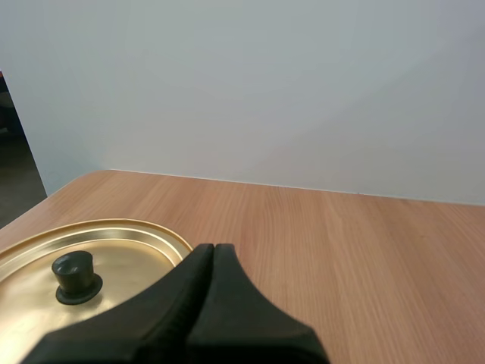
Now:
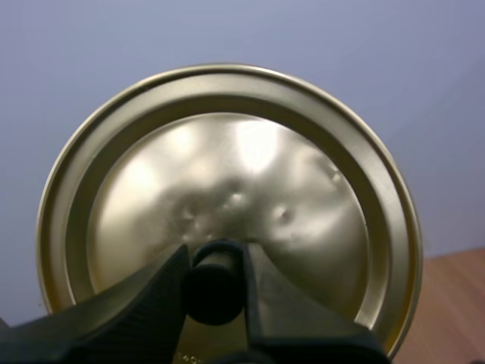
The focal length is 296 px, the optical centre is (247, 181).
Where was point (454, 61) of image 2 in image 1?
out of view
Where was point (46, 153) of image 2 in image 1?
out of view
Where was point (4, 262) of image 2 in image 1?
[36, 57]
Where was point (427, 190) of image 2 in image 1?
out of view
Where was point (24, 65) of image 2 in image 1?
out of view
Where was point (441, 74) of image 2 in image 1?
out of view
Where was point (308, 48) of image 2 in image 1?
out of view
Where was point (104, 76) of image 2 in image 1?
out of view
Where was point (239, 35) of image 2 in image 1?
out of view
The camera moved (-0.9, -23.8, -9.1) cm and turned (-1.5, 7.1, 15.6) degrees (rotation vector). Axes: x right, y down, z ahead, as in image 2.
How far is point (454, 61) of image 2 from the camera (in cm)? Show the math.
In image 1: out of view, so can't triangulate
Depth ≈ 40.9 cm
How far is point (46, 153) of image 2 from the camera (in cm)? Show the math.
In image 1: out of view, so can't triangulate
Depth ≈ 39.6 cm
